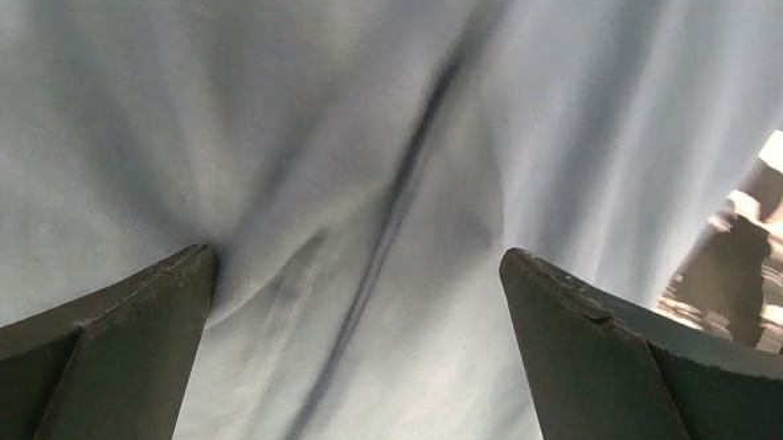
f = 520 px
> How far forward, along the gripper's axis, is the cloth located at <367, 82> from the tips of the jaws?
0.030 m
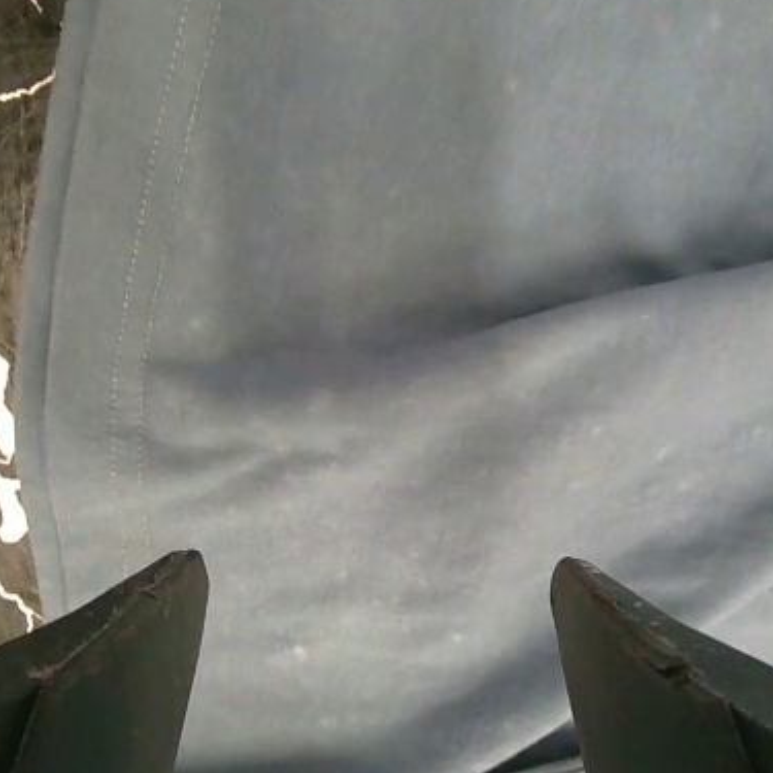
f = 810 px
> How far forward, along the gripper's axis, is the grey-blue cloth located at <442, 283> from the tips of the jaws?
0.072 m
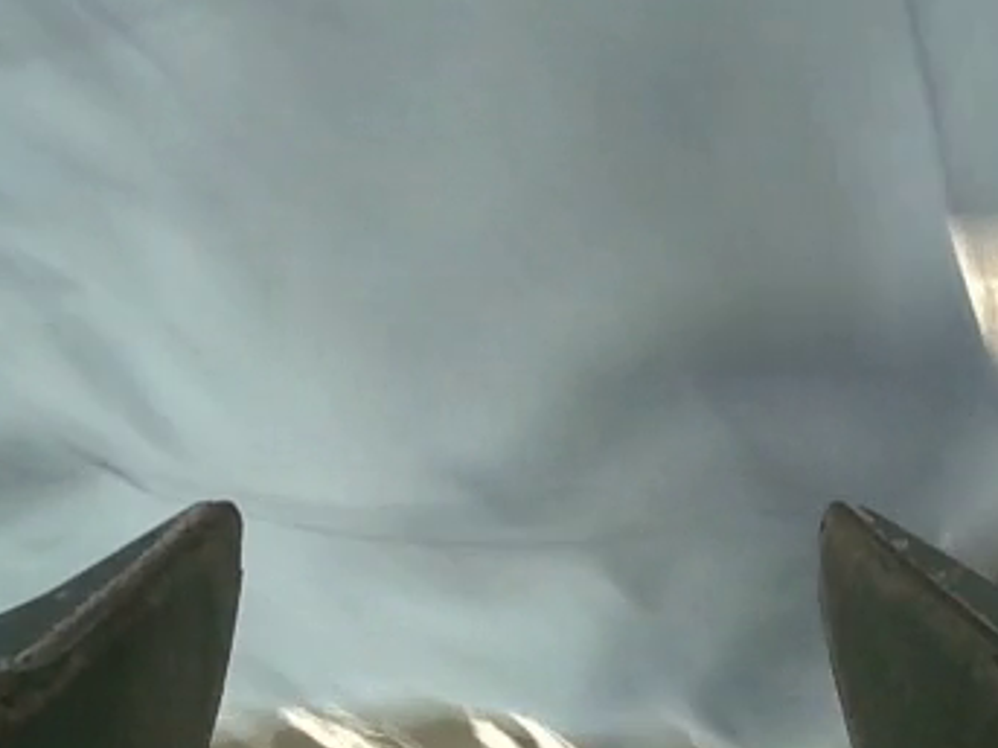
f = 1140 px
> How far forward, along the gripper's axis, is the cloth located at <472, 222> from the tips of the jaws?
0.128 m
